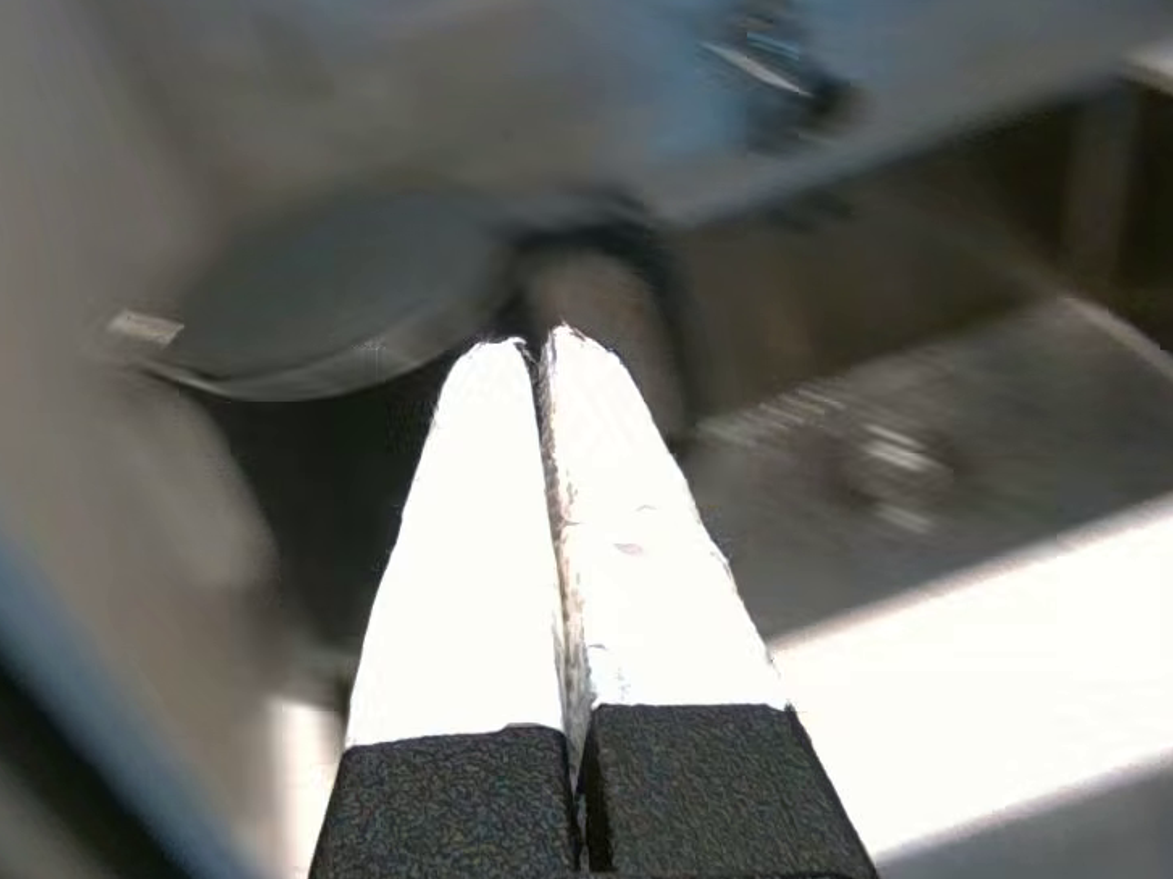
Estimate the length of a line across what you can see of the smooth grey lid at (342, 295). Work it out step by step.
Real size ~ 12.1 cm
Edge pixels: (168, 343), (507, 251)
Size in the image = sqrt((507 - 168)**2 + (343 - 251)**2) = 351 px
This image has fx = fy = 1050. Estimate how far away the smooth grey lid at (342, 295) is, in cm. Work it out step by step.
Distance from the camera = focal length * real size / size in the image = 1050 * 12.1 / 351 = 36.2 cm
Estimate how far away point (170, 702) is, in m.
0.355
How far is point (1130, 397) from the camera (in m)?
0.800
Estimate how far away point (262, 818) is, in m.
0.401
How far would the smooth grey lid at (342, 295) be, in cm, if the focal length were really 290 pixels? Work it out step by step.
Distance from the camera = focal length * real size / size in the image = 290 * 12.1 / 351 = 10.0 cm
